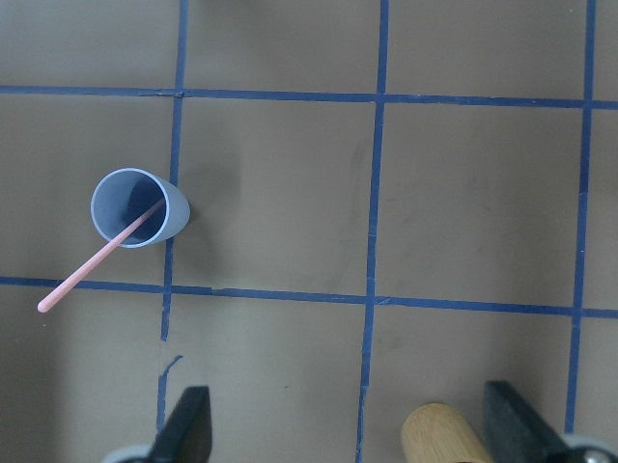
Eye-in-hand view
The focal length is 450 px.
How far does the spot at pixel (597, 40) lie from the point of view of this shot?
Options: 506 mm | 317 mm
506 mm
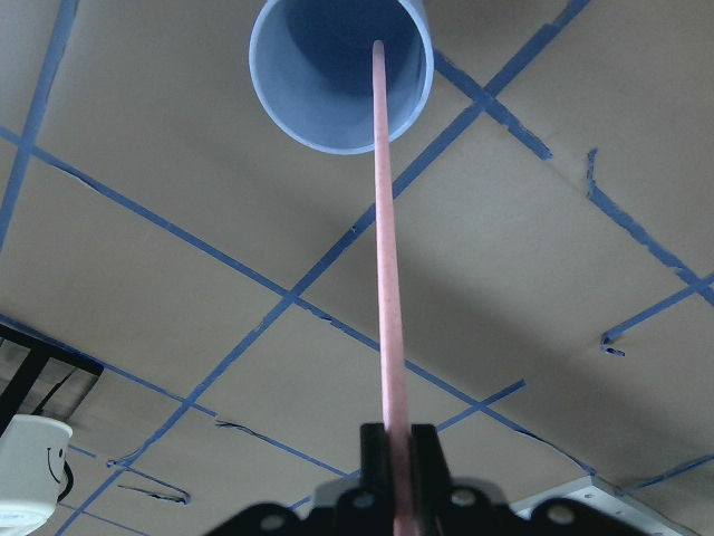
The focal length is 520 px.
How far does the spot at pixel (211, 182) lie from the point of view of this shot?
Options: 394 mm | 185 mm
394 mm
